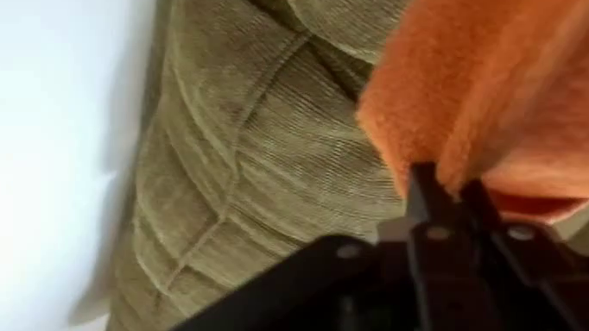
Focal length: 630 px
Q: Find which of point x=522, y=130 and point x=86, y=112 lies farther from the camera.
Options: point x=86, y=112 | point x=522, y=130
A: point x=86, y=112
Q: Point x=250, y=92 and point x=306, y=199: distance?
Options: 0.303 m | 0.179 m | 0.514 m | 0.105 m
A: 0.105 m
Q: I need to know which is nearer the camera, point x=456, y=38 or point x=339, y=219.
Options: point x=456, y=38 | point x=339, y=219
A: point x=456, y=38
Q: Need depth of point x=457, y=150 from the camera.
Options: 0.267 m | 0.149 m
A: 0.149 m
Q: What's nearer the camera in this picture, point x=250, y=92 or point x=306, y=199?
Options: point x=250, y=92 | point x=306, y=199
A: point x=250, y=92
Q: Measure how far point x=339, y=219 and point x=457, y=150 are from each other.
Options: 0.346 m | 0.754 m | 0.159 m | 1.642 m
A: 0.346 m
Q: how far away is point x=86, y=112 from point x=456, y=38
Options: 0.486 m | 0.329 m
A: 0.486 m
